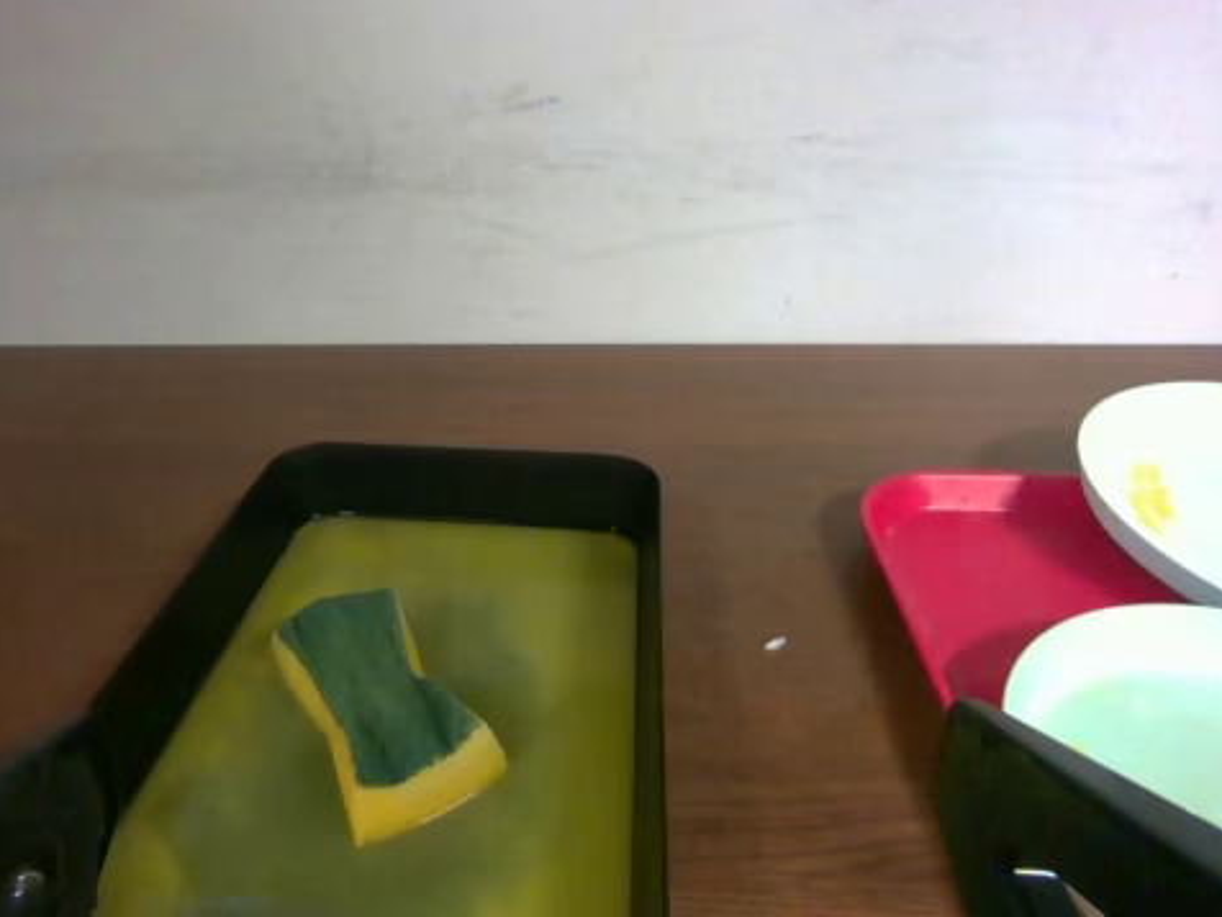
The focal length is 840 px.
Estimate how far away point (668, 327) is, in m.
0.61
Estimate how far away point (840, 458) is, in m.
0.47
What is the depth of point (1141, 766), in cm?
28.6
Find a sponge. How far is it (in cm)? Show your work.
Position in the image: (381, 712)
Edges: (342, 594), (437, 816)
Size in pixels = √((437 − 342)² + (816 − 594)²) = 241 px
Physical size ≈ 8.8 cm
Distance from the camera = focal length × physical size ÷ size in pixels = 840 × 8.8 ÷ 241 = 30.7 cm
